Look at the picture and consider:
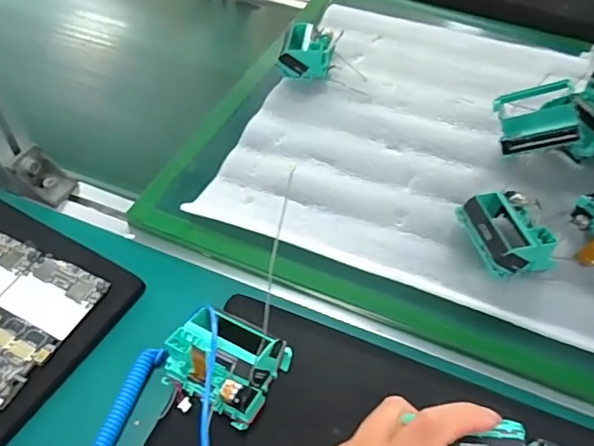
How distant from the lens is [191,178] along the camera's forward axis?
47.9cm

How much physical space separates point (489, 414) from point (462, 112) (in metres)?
0.369

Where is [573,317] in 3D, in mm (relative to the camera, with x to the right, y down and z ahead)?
(218, 74, 398)

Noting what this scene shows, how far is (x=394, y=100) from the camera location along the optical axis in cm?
56.0

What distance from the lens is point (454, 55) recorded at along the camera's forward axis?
0.632 meters

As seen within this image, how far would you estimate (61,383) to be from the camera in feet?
1.191

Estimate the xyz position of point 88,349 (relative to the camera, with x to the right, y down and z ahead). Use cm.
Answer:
(-15.6, 9.5, 38.0)

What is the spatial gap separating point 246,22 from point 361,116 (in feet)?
1.139

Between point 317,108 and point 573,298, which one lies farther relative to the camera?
point 317,108

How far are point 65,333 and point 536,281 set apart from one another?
367mm

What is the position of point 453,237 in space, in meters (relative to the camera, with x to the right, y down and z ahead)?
(0.135, 0.012, 0.436)

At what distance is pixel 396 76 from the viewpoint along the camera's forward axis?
0.589 metres

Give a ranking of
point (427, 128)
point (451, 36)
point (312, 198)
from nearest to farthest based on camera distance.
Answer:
point (312, 198) → point (427, 128) → point (451, 36)

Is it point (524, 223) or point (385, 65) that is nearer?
point (524, 223)

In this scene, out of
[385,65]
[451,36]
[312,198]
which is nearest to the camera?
[312,198]

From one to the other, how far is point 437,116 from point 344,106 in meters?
0.101

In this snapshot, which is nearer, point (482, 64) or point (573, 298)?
point (573, 298)

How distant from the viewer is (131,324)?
0.400 meters

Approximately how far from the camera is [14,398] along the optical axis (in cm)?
34.8

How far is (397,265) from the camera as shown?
413 mm

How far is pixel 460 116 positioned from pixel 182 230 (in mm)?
320

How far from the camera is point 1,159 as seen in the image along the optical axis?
452 millimetres

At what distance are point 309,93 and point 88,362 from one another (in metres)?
0.350
